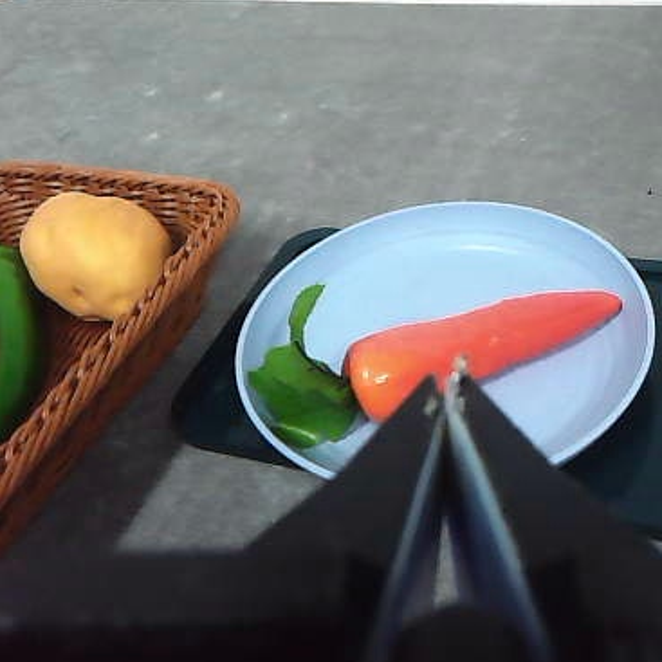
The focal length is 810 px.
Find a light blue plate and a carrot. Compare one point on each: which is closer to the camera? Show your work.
Light blue plate: at (441, 258), depth: about 45.3 cm
Carrot: at (505, 332), depth: about 37.2 cm
Depths: 37.2 < 45.3
Answer: carrot
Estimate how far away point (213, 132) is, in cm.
62.6
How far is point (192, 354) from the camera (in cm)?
43.1
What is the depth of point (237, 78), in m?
0.698
